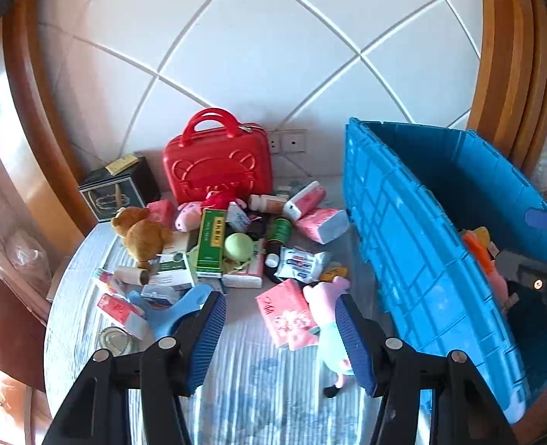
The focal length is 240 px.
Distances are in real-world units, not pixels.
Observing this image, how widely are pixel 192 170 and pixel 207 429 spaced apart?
0.620 metres

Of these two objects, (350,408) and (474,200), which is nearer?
(350,408)

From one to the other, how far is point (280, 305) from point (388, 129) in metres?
0.450

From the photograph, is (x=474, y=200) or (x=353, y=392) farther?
(x=474, y=200)

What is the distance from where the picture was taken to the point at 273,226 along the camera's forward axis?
600mm

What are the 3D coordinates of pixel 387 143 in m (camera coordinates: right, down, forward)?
(0.262, -0.187, 0.481)

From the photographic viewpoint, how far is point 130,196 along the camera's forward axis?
68.7 cm

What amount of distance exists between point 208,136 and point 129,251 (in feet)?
1.256

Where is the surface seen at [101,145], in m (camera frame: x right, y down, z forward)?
(-0.663, -0.307, 0.705)

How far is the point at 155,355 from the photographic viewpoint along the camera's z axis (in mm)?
67

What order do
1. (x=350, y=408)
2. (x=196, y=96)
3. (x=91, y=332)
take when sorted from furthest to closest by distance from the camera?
1. (x=196, y=96)
2. (x=91, y=332)
3. (x=350, y=408)

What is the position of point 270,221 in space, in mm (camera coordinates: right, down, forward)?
(-8, -2, 642)

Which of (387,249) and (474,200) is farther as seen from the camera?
(474,200)

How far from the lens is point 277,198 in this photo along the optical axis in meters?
0.663

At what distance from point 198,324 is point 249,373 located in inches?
15.63

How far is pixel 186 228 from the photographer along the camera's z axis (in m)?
0.600

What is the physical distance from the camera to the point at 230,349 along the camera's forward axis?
0.435m

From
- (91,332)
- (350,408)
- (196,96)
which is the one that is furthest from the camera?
(196,96)

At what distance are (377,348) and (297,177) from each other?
0.778 meters

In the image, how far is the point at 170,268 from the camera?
1.805 ft

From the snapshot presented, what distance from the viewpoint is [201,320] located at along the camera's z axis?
0.306 feet

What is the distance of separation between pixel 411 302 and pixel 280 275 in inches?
11.30

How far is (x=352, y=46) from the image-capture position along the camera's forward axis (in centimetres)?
48.6
